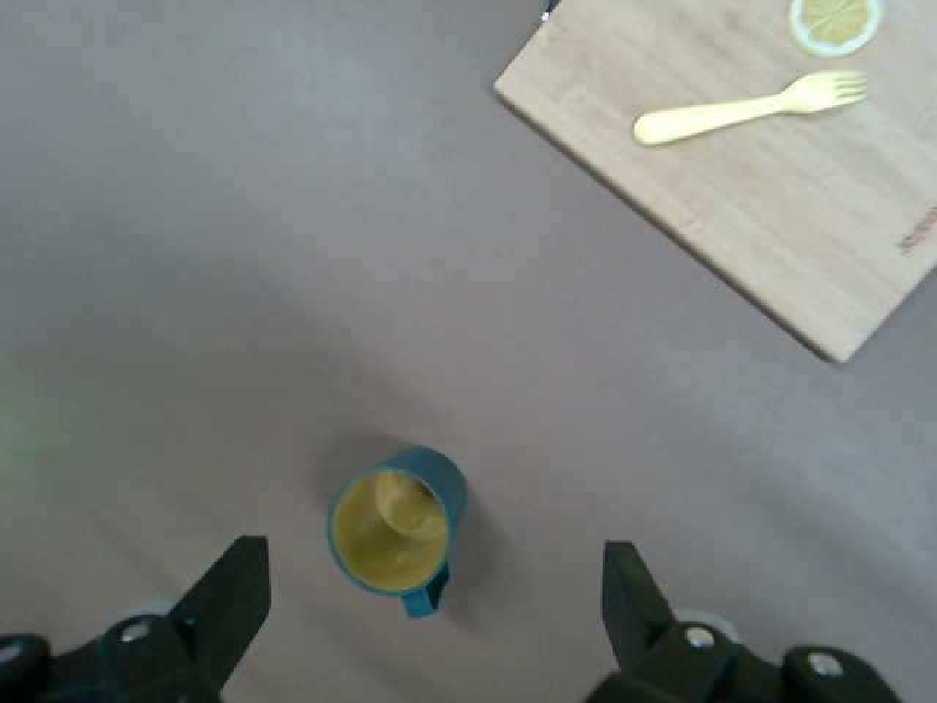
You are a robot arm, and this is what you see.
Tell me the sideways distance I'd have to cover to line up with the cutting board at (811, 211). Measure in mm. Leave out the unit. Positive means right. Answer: +253
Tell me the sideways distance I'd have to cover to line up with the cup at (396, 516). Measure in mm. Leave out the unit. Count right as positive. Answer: -51
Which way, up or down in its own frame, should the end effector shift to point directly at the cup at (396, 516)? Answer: down
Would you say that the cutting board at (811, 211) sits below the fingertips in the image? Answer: no
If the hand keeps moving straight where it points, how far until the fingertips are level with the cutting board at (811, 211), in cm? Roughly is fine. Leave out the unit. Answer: 25
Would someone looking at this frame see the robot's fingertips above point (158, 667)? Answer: yes
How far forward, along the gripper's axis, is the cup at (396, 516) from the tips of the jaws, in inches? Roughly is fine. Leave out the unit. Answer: 11
